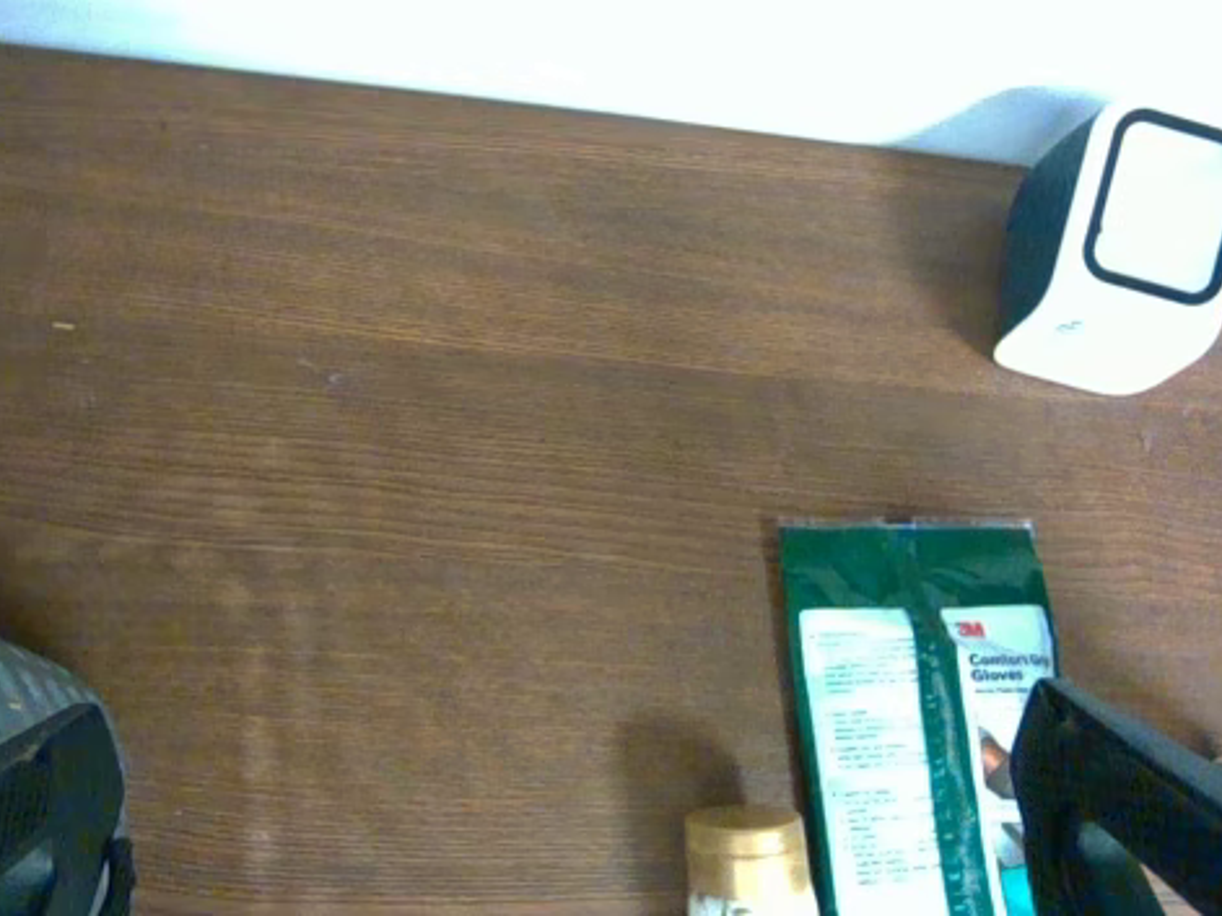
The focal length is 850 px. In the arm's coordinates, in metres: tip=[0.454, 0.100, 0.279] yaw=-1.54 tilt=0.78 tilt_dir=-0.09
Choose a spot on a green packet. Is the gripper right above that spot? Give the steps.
Green packet: at (922, 709)
Going straight down, the gripper lands at: (463, 729)
Error right in the image ≈ 0.208 m
Error up in the image ≈ 0.011 m
Image right, in the arm's axes = (cos(yaw), sin(yaw)) = (cos(-1.54), sin(-1.54)) = (0.031, -1.000)
Image up, in the arm's axes = (-sin(yaw), cos(yaw)) = (1.000, 0.031)
Move = error right × image right + error up × image up = 0.208 × (0.031, -1.000) + 0.011 × (1.000, 0.031) = (0.017, -0.208) m
Goal = tip + move = (0.454, 0.100) + (0.017, -0.208) = (0.471, -0.108) m
Distance to move = √(0.017² + (-0.208)²) = 0.209 m
Lined up (within 0.02 m)? 0.209 ≥ 0.02, so no
